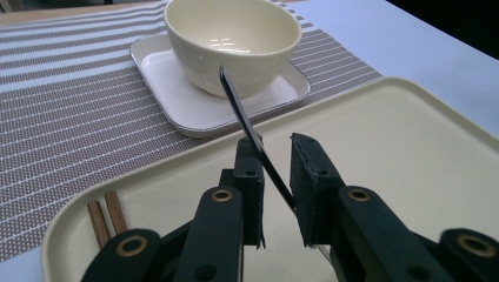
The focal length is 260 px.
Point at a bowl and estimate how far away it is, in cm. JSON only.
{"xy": [239, 34], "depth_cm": 27.3}
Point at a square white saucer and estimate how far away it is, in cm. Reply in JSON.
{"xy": [198, 112], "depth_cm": 23.0}
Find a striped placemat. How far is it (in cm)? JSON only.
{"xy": [87, 129], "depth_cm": 20.2}
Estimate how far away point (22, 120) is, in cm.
19.8
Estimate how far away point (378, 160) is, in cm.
22.7
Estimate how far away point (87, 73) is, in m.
0.247
